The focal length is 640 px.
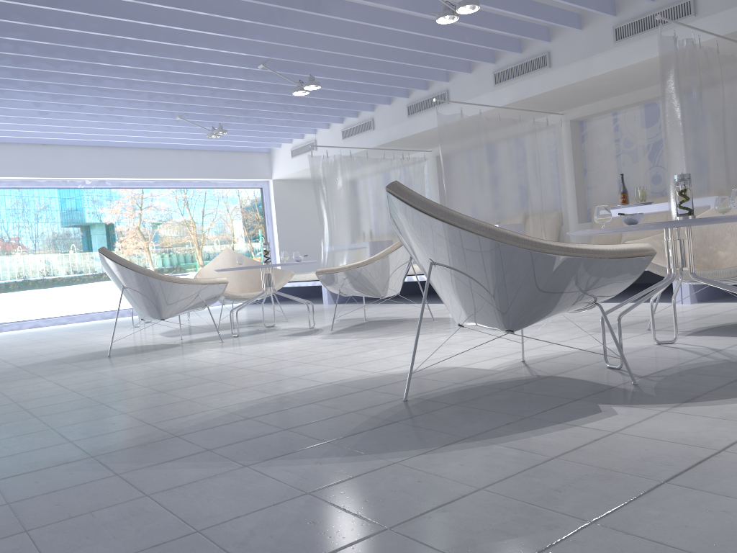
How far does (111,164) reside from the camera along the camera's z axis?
29.9 feet

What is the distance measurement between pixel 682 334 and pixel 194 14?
4264mm

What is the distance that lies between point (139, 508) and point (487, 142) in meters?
5.72

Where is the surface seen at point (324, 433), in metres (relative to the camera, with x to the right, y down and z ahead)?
(-0.13, 0.46, 1.87)

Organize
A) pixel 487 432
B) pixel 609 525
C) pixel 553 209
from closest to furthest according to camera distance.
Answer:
pixel 609 525 → pixel 487 432 → pixel 553 209

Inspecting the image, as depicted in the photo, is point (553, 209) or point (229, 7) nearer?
point (229, 7)

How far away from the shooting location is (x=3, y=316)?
9777 mm

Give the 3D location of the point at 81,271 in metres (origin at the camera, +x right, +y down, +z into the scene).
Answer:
(-4.71, -0.08, 10.48)

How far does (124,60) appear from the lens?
5791mm

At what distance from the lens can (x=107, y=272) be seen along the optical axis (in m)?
4.56

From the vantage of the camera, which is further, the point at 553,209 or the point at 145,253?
the point at 145,253

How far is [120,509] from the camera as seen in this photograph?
1.39 m

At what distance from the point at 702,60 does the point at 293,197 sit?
23.8ft

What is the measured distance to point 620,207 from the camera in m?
5.67

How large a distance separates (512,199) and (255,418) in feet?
16.9

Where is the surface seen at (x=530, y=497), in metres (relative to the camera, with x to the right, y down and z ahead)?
(0.32, 0.43, 1.25)

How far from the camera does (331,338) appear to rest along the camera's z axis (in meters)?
4.25

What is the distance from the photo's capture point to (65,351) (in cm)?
499

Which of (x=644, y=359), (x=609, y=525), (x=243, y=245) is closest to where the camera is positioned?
(x=609, y=525)

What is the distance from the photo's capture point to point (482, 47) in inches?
243

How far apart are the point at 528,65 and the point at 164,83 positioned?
378 cm

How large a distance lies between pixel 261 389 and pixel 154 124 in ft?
20.8

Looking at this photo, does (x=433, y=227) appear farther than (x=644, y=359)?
No
